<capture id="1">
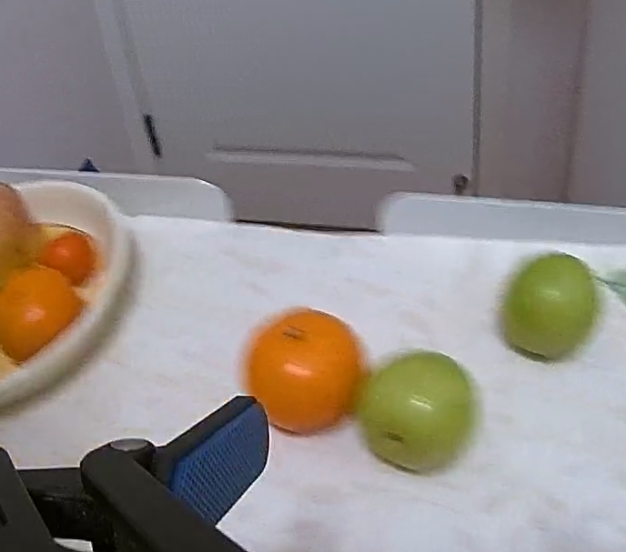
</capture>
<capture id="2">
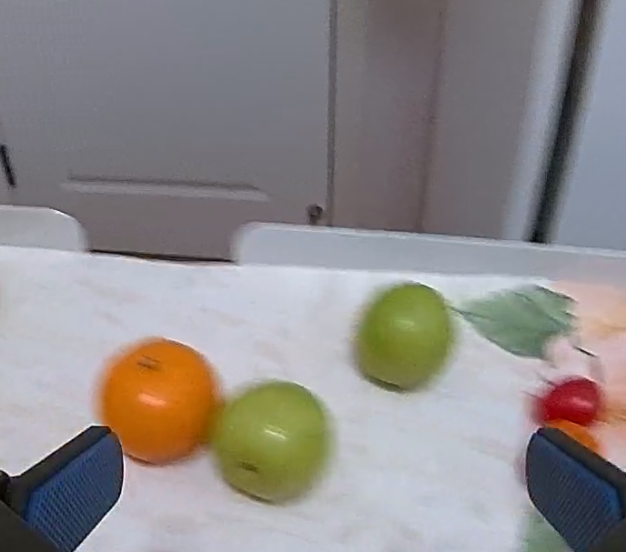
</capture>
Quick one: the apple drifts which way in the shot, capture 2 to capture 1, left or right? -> right
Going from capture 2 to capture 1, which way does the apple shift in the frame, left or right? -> right
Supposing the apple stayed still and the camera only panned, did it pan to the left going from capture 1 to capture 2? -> no
